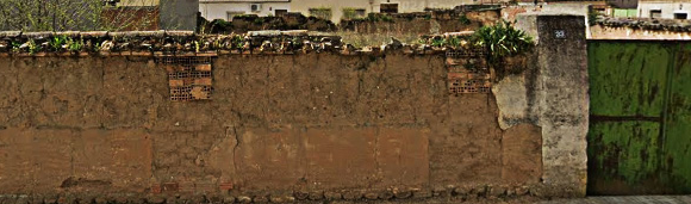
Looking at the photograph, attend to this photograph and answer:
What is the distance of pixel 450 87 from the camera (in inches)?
243

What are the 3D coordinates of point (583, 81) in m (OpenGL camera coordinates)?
(2.25, 0.20, -6.25)

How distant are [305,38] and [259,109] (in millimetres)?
785

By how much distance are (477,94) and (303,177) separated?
5.96 feet

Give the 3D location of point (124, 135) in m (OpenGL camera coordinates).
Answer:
(-2.04, -0.31, -5.97)

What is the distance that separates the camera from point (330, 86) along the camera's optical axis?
605 centimetres

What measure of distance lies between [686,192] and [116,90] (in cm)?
566

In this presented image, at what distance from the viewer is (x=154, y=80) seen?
19.4 ft

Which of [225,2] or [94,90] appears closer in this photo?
[94,90]

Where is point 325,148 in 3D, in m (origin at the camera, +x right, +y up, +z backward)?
(-0.19, -0.43, -6.13)

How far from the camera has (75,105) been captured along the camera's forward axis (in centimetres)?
590

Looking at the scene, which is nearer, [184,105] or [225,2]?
[184,105]

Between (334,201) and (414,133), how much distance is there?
0.99 m

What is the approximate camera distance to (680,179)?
6.64 metres

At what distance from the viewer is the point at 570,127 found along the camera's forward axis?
20.7 feet

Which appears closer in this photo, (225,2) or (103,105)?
(103,105)

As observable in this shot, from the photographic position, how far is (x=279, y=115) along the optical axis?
6060 mm

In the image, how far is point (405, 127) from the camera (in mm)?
6173

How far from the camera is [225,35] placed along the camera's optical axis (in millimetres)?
6214

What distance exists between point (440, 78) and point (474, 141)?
696 millimetres

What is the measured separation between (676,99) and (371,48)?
306cm
